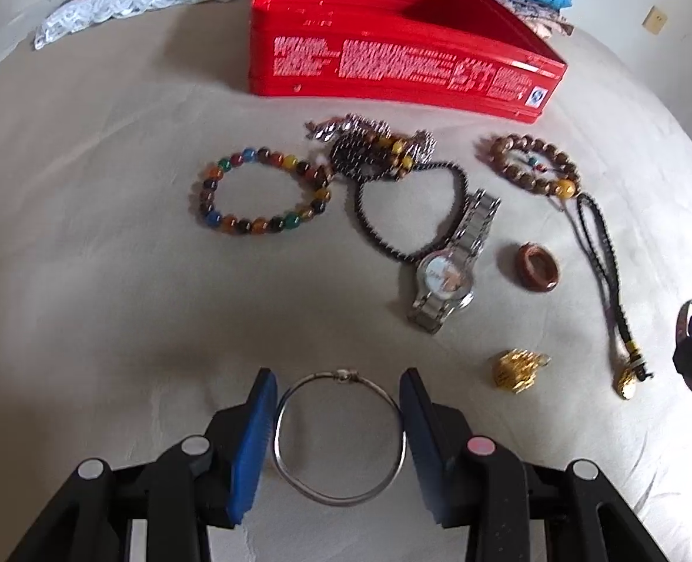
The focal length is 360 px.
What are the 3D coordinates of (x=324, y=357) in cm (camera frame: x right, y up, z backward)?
(-0.9, -3.2, -14.9)

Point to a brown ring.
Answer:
[537, 267]

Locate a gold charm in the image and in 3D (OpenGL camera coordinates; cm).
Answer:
(516, 369), at (8.0, -4.1, -15.2)

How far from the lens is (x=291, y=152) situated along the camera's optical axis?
0.663ft

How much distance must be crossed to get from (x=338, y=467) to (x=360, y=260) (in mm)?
95

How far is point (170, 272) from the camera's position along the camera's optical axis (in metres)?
0.155

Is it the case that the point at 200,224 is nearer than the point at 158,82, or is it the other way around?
the point at 200,224

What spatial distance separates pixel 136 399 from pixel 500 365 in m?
0.163

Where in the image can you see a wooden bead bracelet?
(534, 164)

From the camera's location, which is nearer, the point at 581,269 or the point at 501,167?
the point at 581,269

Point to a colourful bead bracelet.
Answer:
[260,194]

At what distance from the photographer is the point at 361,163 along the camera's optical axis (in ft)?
0.656

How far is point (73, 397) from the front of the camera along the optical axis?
0.392 feet

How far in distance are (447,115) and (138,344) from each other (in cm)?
25.3

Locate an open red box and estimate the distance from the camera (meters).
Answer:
[395,52], 0.206 meters

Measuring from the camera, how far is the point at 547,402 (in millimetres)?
153

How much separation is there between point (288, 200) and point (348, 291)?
0.059 metres

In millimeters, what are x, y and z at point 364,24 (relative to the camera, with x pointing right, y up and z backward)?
(12, 161, -184)

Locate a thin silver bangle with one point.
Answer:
(330, 499)

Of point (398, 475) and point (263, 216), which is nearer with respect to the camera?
point (398, 475)

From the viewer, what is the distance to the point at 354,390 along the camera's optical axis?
0.473 feet

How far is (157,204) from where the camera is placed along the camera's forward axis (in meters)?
0.172

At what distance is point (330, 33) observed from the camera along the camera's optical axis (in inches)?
7.43
